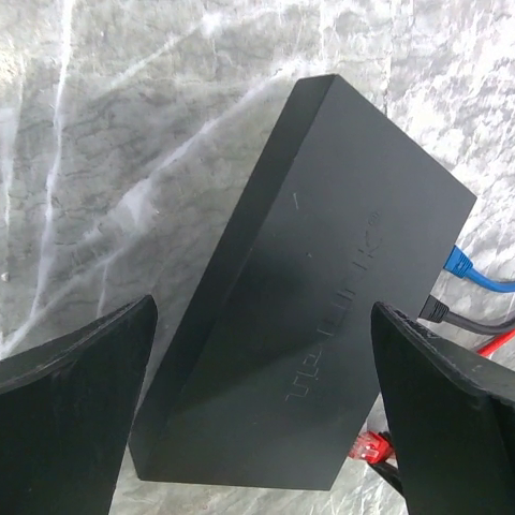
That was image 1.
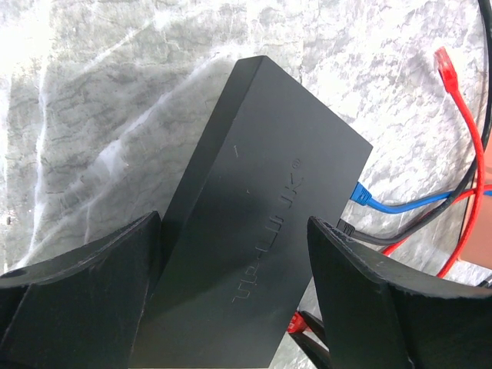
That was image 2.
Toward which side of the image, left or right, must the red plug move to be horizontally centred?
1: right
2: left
2
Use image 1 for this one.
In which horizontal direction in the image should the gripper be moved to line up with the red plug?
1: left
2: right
2
